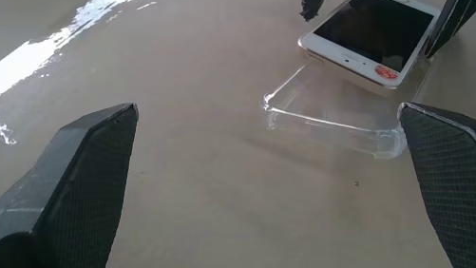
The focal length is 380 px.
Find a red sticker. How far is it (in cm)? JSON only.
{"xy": [383, 71], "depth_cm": 19.0}
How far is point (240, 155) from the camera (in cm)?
18.1
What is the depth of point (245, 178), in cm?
17.3
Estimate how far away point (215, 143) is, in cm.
18.5
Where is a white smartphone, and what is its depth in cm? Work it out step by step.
Location: (358, 31)
Edges: (333, 14), (420, 52)
Size in pixels = sqrt((420 - 333)^2 + (52 - 14)^2) = 95 px
Real size ≈ 5.3 cm
Distance = focal length * real size / size in pixels = 380 * 5.3 / 95 = 21.2 cm
